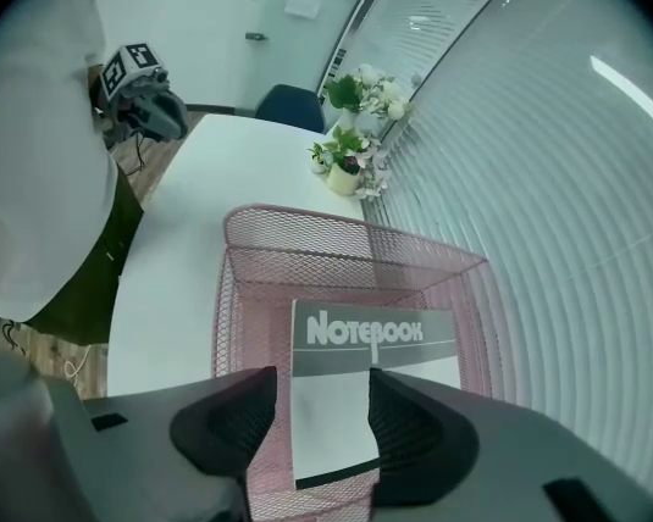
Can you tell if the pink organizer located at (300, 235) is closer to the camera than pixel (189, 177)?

Yes.

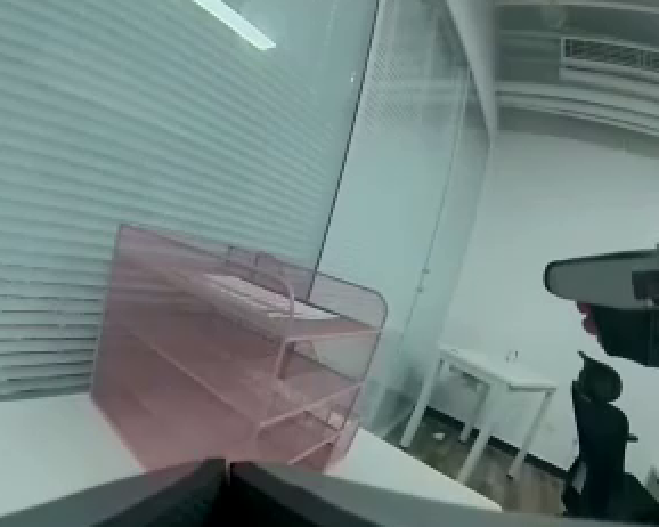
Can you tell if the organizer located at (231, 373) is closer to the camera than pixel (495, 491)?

Yes.

